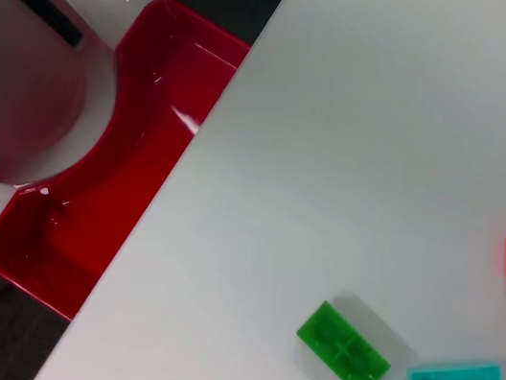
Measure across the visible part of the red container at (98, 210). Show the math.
Real size ≈ 37.4 cm
Edges: (21, 289), (201, 18)
Apparent size = √((201 - 21)² + (289 - 18)²) = 325 px
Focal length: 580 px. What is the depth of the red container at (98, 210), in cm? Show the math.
Distance = focal length · real size / apparent size = 580 · 37.4 / 325 = 66.7 cm
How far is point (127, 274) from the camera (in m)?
0.220
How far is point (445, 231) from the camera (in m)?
0.222
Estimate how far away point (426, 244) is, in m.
0.221
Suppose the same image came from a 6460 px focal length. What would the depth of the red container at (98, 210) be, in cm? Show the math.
Distance = focal length · real size / apparent size = 6460 · 37.4 / 325 = 743.4 cm
